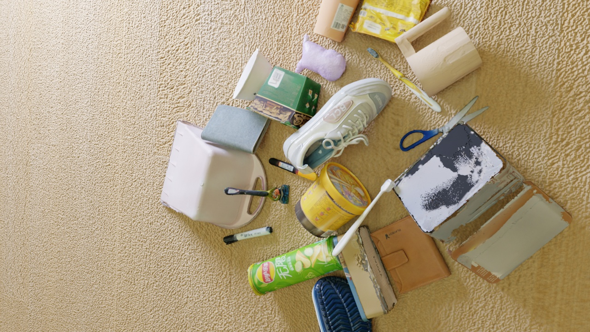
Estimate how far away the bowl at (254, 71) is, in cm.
91.3
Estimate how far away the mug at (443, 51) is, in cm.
75.0
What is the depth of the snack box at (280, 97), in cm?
86.6
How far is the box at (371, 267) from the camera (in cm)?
82.1
